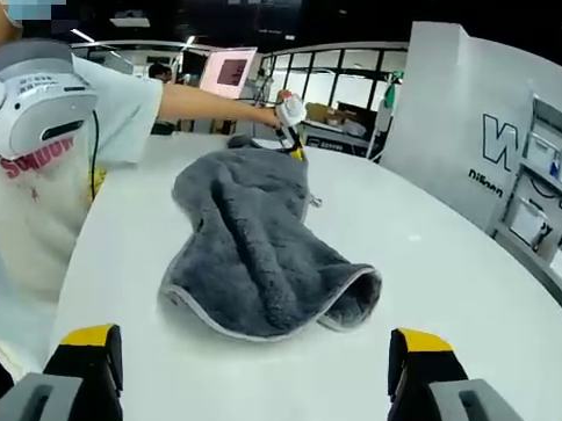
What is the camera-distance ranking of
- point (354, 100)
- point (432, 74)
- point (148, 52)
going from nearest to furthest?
point (432, 74), point (354, 100), point (148, 52)

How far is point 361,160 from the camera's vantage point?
121.3cm

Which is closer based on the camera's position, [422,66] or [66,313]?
[66,313]

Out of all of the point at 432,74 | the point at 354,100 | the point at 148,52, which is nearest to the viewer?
the point at 432,74

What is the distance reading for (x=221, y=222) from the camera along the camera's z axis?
0.296m

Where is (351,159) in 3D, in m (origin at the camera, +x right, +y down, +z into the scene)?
(0.342, -0.245, 1.135)

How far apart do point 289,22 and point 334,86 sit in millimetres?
4106

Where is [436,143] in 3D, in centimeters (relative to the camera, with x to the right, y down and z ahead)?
(169.2, -72.2, 219.7)

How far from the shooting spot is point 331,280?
23.9cm

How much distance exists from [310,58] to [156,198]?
5734 millimetres

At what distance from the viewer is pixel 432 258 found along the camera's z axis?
41.6 cm

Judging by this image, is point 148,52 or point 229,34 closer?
point 229,34

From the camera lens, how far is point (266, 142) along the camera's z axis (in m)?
1.015

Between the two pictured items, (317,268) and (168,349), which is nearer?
(168,349)

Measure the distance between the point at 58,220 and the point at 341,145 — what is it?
266.9cm

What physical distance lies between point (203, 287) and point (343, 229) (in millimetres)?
291

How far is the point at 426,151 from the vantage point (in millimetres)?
2297

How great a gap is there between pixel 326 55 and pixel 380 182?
479.1cm

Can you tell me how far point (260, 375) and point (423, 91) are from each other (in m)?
3.077

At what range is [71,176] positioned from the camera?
27.5cm

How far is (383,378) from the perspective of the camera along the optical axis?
0.173m

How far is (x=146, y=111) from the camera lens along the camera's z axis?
0.434 m

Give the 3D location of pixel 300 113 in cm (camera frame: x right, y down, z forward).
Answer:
(5.7, -27.1, 64.4)
